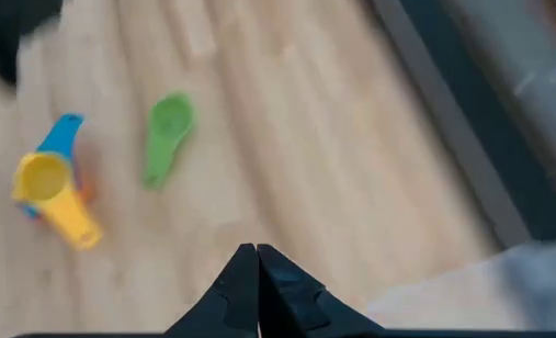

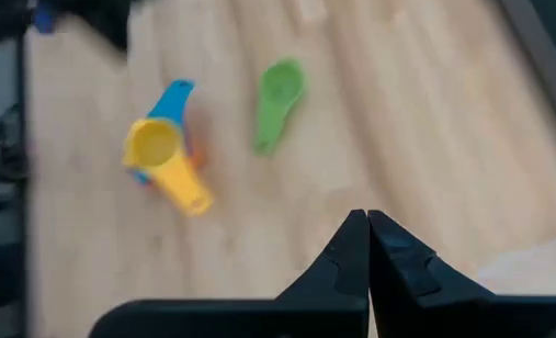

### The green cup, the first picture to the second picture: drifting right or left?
Right.

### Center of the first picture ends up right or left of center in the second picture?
Right.

